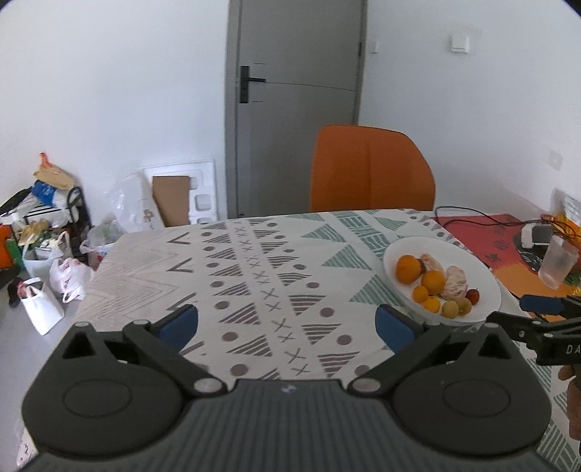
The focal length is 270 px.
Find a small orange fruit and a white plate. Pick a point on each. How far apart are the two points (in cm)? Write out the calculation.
Small orange fruit: pixel (408, 269), depth ≈ 37.0 cm
White plate: pixel (449, 254), depth ≈ 42.3 cm
Difference across the image ≈ 11.2 cm
Depth difference = 42.3 - 37.0 = 5.3 cm
Total distance = √(difference across the image² + depth difference²) = √(11.2² + 5.3²) = 12.4 cm
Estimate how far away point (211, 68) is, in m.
1.291
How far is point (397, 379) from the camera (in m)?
0.060
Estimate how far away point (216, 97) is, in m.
1.398
